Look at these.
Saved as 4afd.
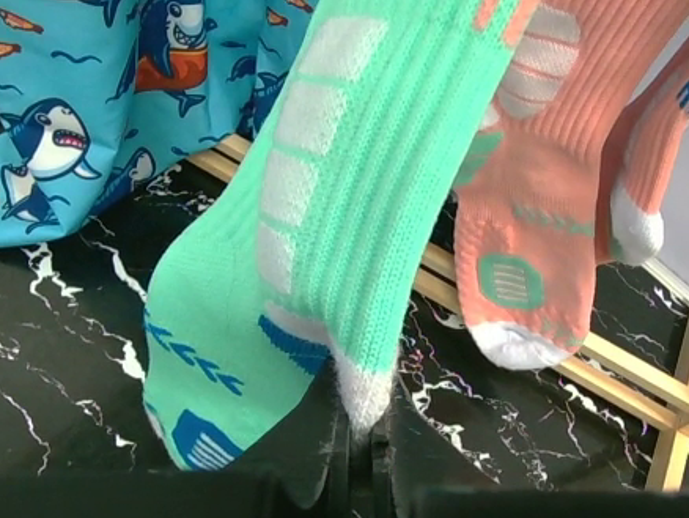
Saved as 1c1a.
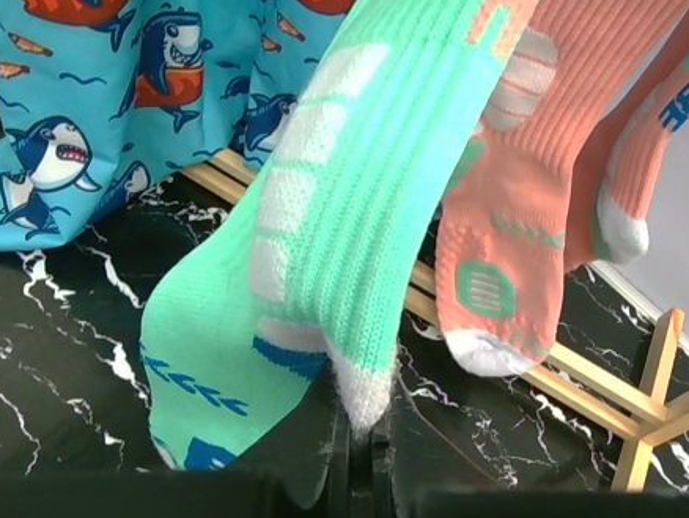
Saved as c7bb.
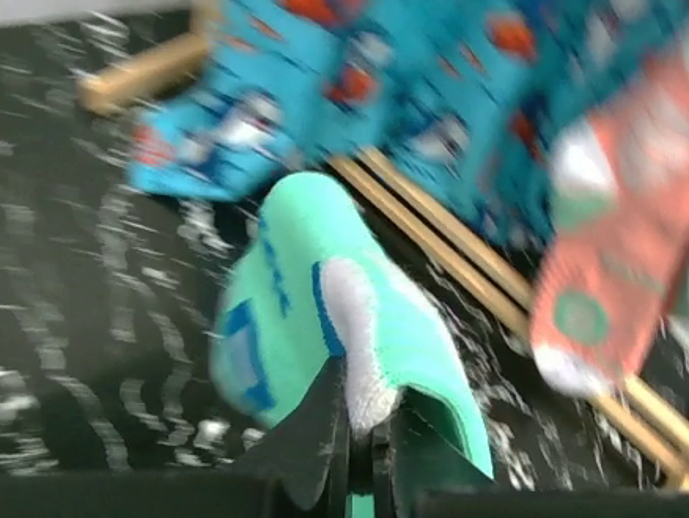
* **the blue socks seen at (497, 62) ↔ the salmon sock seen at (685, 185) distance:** 14.8 centimetres.
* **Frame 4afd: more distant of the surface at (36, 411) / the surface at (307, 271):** The surface at (36, 411).
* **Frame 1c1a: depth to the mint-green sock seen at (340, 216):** 10.5 centimetres.
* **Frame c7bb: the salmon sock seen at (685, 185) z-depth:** 36.4 centimetres.
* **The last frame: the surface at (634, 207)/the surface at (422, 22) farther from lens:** The surface at (422, 22).
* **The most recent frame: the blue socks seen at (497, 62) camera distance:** 42.5 centimetres.
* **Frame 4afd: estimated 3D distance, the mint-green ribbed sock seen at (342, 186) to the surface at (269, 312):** 3.3 centimetres.
